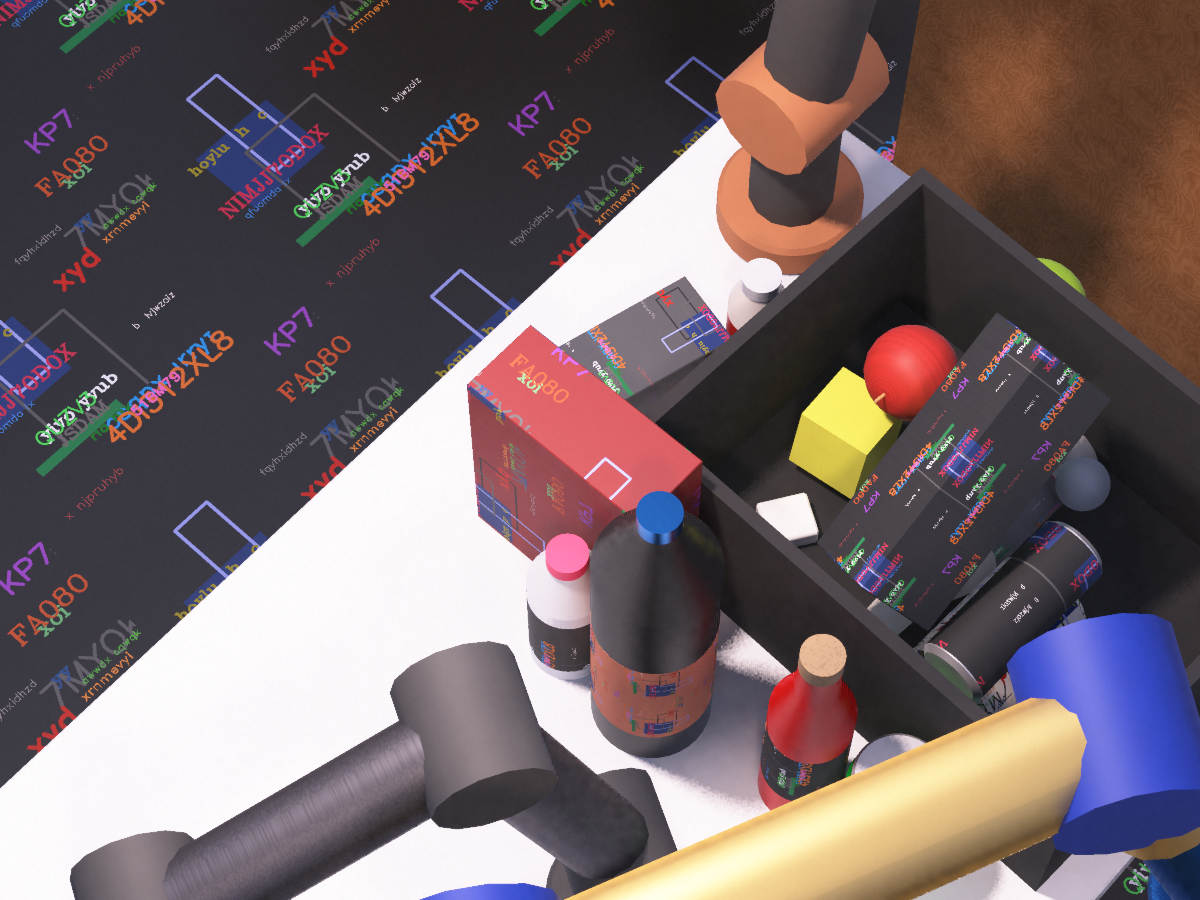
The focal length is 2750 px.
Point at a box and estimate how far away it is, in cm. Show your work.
Pixel: (962, 472)
Edge pixels: (868, 592), (1054, 355)
Size in pixels = sqrt((1054 - 868)^2 + (592 - 355)^2) = 301 px
Actual size ≈ 20.0 cm
Distance = focal length * actual size / size in pixels = 2750 * 20.0 / 301 = 182.7 cm
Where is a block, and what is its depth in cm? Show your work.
Pixel: (843, 434)
Edge pixels: (812, 474), (871, 398)
Size in pixels = sqrt((871 - 812)^2 + (474 - 398)^2) = 96 px
Actual size ≈ 7.4 cm
Distance = focal length * actual size / size in pixels = 2750 * 7.4 / 96 = 212.0 cm
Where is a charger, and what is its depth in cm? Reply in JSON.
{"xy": [791, 518], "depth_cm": 204.0}
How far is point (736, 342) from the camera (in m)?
1.938
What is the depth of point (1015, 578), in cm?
188.9
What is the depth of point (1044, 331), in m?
2.010
